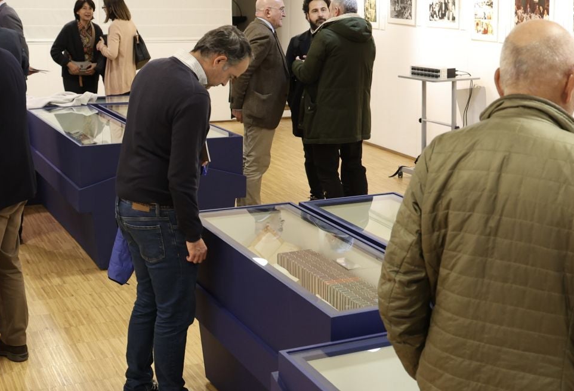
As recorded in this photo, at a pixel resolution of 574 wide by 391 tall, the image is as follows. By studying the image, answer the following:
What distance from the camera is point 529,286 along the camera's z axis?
197 cm

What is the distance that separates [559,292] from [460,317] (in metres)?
0.22

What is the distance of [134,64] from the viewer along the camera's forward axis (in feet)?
28.9

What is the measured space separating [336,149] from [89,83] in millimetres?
3280

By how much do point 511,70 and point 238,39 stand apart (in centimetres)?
205

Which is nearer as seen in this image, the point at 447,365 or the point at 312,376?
the point at 447,365

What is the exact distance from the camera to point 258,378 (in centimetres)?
392

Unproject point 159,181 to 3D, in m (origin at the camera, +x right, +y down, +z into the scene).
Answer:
(-0.52, -0.06, 3.88)

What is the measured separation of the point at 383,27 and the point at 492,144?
1024 centimetres

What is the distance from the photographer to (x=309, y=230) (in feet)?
14.3

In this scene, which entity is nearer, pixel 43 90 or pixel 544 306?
pixel 544 306

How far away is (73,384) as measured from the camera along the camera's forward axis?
4.75 meters

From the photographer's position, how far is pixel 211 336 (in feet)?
15.0

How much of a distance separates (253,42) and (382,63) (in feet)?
18.1

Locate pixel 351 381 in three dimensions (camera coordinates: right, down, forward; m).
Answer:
(0.20, 0.56, 2.90)

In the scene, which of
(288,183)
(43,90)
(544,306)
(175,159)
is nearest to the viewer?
(544,306)

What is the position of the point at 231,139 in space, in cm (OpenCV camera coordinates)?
(-40, -40, 687)

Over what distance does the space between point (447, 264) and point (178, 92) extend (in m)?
1.94

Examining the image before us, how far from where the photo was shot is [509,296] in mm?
1998

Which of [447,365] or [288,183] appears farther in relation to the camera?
[288,183]

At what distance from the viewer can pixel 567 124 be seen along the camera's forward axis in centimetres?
204

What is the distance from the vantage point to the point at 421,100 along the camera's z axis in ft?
36.5

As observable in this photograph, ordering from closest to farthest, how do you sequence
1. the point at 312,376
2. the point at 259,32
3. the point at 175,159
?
the point at 312,376 < the point at 175,159 < the point at 259,32
